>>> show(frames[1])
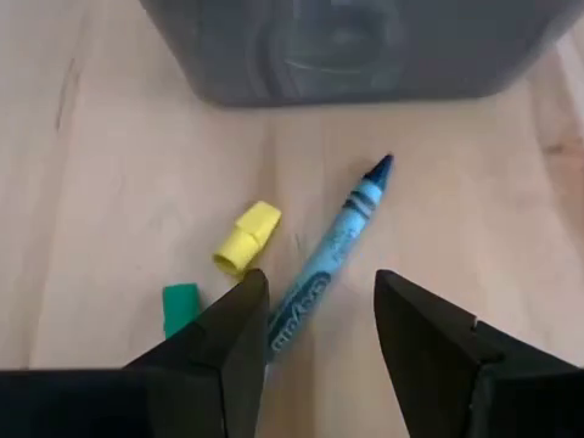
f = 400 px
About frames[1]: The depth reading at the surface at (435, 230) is 0.12 m.
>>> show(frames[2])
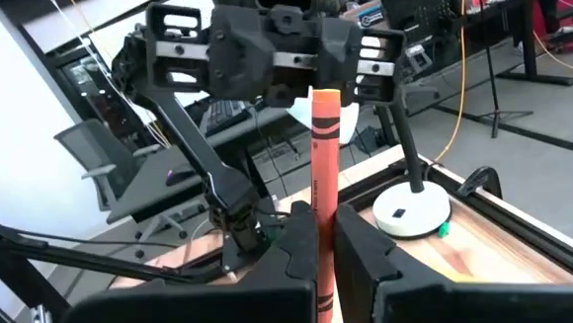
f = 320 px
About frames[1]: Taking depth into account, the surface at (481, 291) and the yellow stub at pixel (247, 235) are 0.07 m apart.
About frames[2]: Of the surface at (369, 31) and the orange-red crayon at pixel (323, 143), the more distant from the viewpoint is the surface at (369, 31).
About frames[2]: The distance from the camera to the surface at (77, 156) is 2.50 m.
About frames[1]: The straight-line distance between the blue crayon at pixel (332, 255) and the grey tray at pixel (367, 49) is 0.06 m.
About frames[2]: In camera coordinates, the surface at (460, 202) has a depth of 0.52 m.
